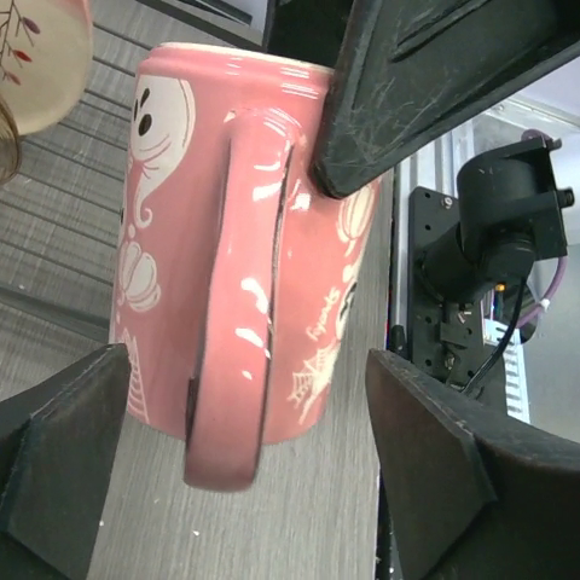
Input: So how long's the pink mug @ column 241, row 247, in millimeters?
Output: 109mm
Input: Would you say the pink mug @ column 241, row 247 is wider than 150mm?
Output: no
